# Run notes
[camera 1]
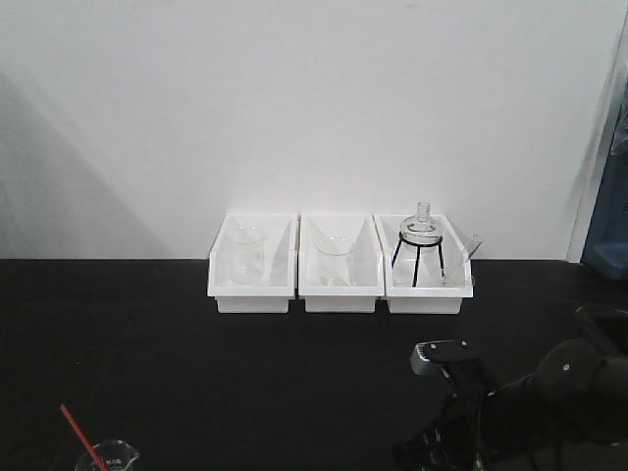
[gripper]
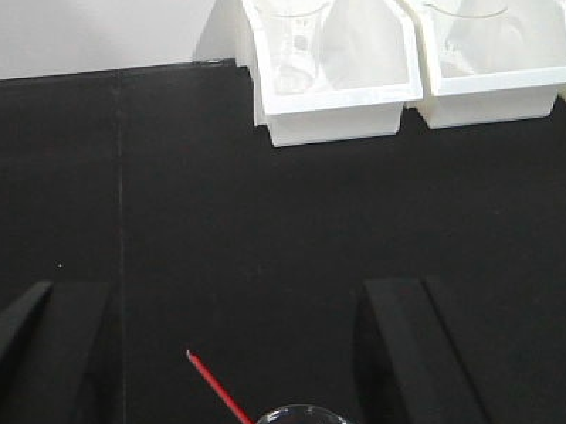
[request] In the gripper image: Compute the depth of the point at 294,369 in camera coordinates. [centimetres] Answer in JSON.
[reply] {"answer_cm": 48.7}
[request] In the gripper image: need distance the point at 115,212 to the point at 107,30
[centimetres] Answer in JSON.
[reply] {"answer_cm": 28.4}
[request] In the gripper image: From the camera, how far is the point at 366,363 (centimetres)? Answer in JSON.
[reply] {"answer_cm": 10.9}
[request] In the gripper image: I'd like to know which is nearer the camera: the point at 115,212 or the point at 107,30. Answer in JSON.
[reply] {"answer": "point at 115,212"}
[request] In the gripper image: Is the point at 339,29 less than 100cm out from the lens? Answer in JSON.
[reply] {"answer": true}
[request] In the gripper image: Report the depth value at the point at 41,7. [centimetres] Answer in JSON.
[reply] {"answer_cm": 76.3}
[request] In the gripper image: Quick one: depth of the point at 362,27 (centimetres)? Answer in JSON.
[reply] {"answer_cm": 76.0}
